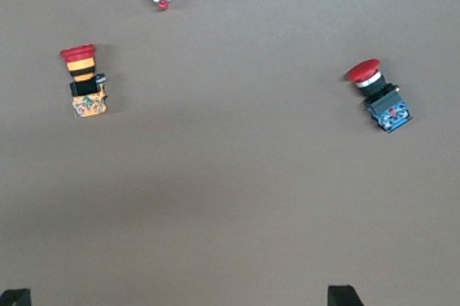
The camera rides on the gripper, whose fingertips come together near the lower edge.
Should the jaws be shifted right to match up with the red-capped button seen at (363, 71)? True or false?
true

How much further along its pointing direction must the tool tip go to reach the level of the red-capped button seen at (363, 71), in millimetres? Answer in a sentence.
Projected onto the approach axis, the distance from the fingertips to the red-capped button seen at (363, 71) comes to 385 millimetres.

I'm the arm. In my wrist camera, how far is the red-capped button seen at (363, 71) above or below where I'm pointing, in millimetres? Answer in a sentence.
For the arm to point straight at the red-capped button seen at (363, 71), its up/down shift in the gripper's own frame is 60 millimetres up.

